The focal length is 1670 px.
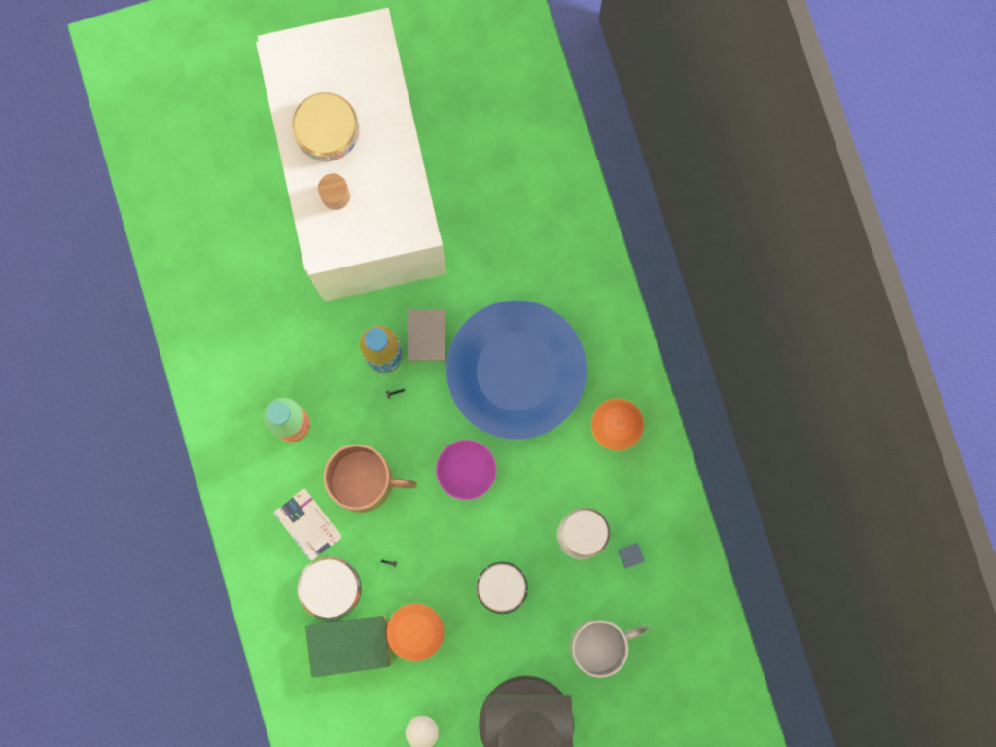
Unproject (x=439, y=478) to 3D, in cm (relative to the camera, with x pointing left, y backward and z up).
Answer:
(8.1, -229.3, -14.4)

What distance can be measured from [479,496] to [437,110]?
1.826ft

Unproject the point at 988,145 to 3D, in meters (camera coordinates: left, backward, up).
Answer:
(-0.913, -3.099, 0.424)

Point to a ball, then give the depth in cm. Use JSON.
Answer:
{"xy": [421, 731], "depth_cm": 222.5}

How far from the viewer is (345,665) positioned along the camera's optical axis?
2.245m

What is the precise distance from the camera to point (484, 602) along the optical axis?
7.187 ft

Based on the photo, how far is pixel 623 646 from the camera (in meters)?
2.228

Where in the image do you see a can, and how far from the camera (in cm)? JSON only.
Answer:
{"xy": [584, 533], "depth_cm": 218.2}

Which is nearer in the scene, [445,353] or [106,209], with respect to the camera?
[445,353]

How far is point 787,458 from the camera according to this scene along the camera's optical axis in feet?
8.545

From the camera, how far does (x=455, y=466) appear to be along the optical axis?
2312 millimetres

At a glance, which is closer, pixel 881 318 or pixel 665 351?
pixel 881 318

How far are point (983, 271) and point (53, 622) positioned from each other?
180.7 centimetres

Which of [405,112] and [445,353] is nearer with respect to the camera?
[405,112]

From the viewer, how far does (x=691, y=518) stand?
2306mm

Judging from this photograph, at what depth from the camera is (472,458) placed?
231.3 centimetres

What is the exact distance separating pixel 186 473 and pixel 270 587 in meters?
0.776

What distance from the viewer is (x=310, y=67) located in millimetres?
2185

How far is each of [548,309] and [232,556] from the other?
55.4cm
